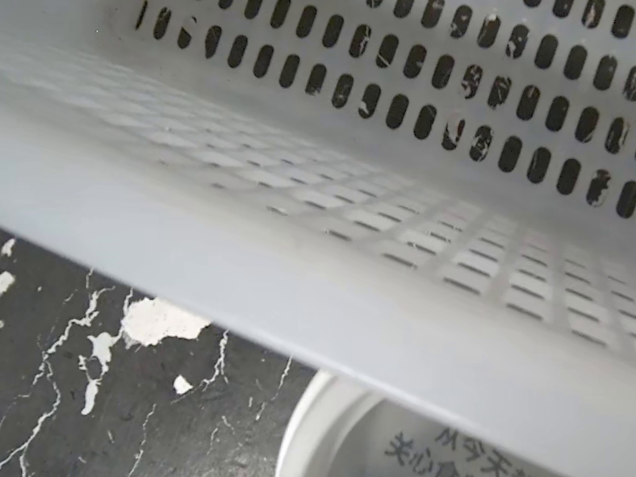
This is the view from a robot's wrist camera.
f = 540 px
**is the surface at 493,352 more distant from the lens than the surface at 384,118
(yes/no)**
no

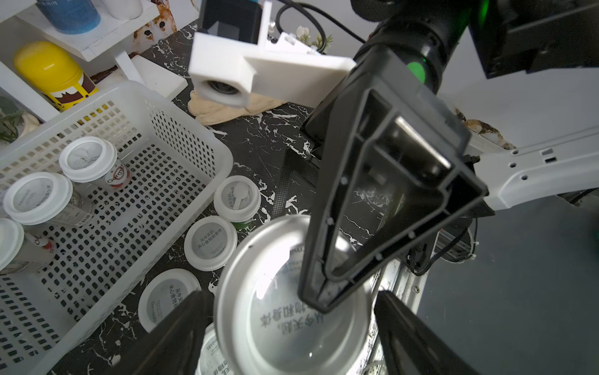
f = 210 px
**is the surface at 250,216 more distant from the lens than the surface at 524,272
(yes/no)**
no

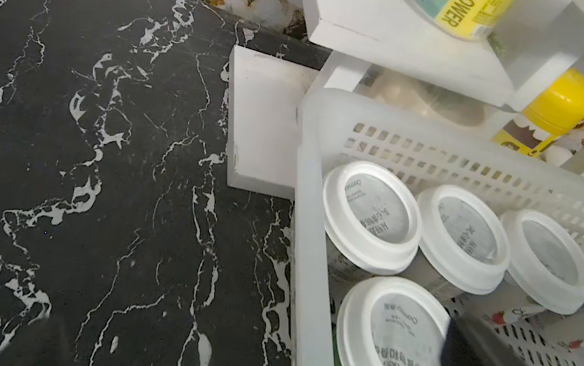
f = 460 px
**is the surface at 130,67 more distant from the lens than the surface at 302,66
(yes/no)**
no

